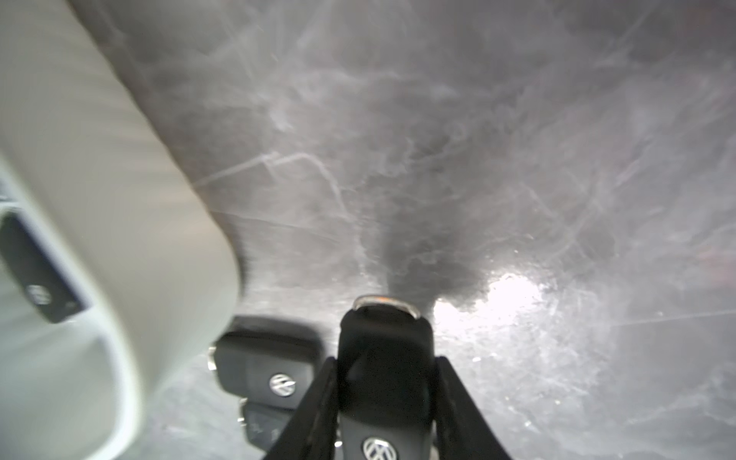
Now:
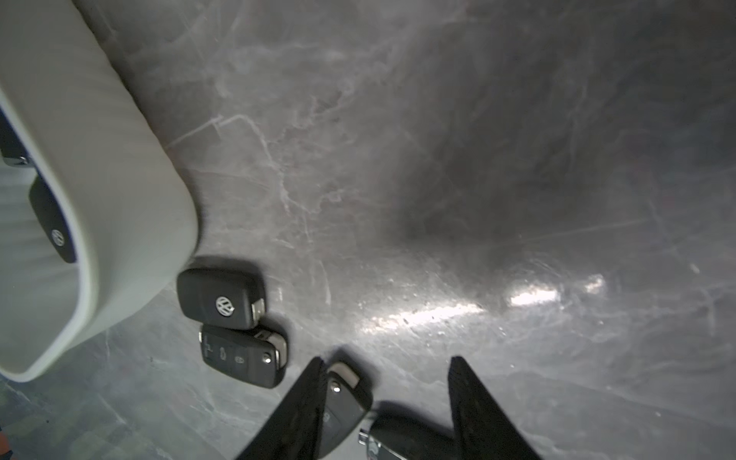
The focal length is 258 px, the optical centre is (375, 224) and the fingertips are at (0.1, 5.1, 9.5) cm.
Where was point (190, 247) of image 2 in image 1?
[232, 312]
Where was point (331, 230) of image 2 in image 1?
[420, 295]
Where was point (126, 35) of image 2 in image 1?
[138, 40]
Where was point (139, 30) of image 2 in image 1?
[158, 35]
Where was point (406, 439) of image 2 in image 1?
out of view
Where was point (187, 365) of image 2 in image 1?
[214, 434]
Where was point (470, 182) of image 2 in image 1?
[607, 252]
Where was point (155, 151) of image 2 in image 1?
[184, 197]
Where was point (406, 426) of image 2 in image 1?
out of view
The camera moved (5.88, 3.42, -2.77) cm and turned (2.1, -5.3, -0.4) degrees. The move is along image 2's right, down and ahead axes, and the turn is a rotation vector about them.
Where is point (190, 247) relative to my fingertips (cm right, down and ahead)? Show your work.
Same point in image 1: (232, 312)
Lens distortion: small
Without the rotation = (232, 312) rotated by (-2.1, 5.3, 0.4) degrees = (260, 318)
Shift in y = 318 - 247 = 71 px
Pixels from centre = 318 - 224 = 94 px
Depth = (focal length * move down - pixels from centre * move ahead) / shift = (258 * 3.42 - 94 * (-2.77)) / 71 = (882.36 - (-260.38)) / 71 = 1142.74 / 71 = 16.1 cm
Right of the camera = (x - centre x) * depth / focal length = (190 - 375) * 16.1 / 258 = -11.5 cm
Down from the camera = (y - centre y) * depth / focal length = (247 - 224) * 16.1 / 258 = 1.4 cm
From the fingertips = (right, down, depth) - fingertips = (-11.5, 1.4, 16.1) - (0.1, 5.1, 9.5) = (-11.6, -3.7, 6.6) cm
Is that point where the fingertips would close? no
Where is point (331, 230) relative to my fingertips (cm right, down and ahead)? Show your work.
Same point in image 1: (420, 295)
Lens distortion: small
Without the rotation = (420, 295) rotated by (-2.1, 5.3, 0.4) degrees = (445, 307)
Shift in x = 445 - 331 = 114 px
Pixels from centre = 445 - 375 = 70 px
Depth = (focal length * move right - pixels from centre * move ahead) / shift = (258 * 5.88 - 70 * (-2.77)) / 114 = (1517.04 - (-193.9)) / 114 = 1710.94 / 114 = 15.0 cm
Right of the camera = (x - centre x) * depth / focal length = (331 - 375) * 15.0 / 258 = -2.6 cm
Down from the camera = (y - centre y) * depth / focal length = (230 - 224) * 15.0 / 258 = 0.3 cm
From the fingertips = (right, down, depth) - fingertips = (-2.6, 0.3, 15.0) - (0.1, 5.1, 9.5) = (-2.7, -4.8, 5.5) cm
Is that point where the fingertips would close? no
